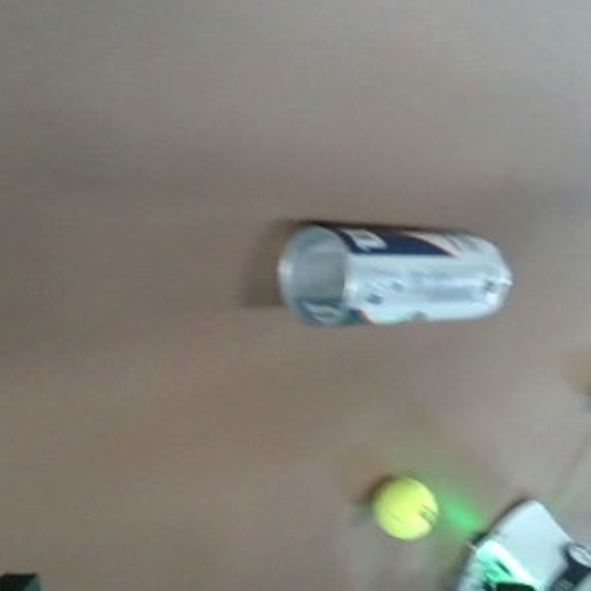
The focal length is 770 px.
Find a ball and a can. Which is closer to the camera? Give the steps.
Ball: at (404, 505), depth ≈ 84.1 cm
Can: at (346, 275), depth ≈ 55.6 cm
Depths: 55.6 < 84.1
Answer: can
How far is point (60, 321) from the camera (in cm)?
49.7
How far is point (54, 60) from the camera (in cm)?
41.0
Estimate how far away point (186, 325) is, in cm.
56.6
